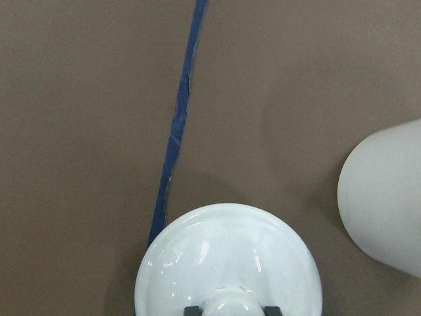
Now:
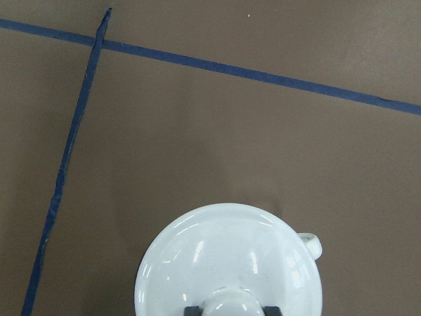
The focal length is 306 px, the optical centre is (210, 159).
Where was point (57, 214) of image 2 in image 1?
[182, 145]
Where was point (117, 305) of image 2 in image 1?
hidden
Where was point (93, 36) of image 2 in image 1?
out of view
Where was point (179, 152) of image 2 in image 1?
[345, 57]
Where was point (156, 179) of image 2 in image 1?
[317, 93]
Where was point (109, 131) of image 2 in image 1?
[248, 28]
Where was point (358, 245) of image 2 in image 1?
out of view
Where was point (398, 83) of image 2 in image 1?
out of view
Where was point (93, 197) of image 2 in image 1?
[233, 119]
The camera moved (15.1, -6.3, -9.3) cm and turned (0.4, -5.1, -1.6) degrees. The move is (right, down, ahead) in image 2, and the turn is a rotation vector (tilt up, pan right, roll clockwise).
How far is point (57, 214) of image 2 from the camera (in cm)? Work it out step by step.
Match in image 1: (182, 145)
Lens distortion: small
Corrected for the turn = (182, 145) rotated by (-0.4, 5.1, 1.6) degrees = (210, 147)
Parallax in x = 210 - 57 = 153 px
Pixels from centre = 210 - 210 = 0 px
Depth = (focal length * move right - pixels from centre * move ahead) / parallax = (306 * 15.1 - 0 * (-9.3)) / 153 = (4620.6 - 0) / 153 = 4620.6 / 153 = 30.2 cm
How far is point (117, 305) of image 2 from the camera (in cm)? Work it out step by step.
Match in image 1: hidden, so can't triangulate
Estimated depth: about 29.3 cm
